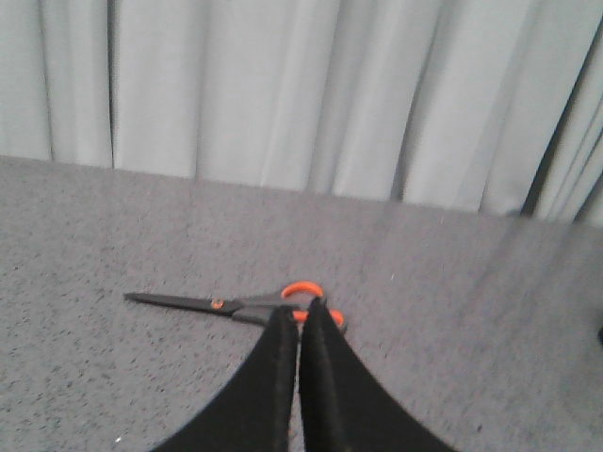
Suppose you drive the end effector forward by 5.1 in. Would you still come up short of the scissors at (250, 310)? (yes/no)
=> yes
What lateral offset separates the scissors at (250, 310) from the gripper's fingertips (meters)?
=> 0.043 left
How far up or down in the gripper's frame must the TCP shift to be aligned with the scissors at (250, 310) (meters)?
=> 0.163 down
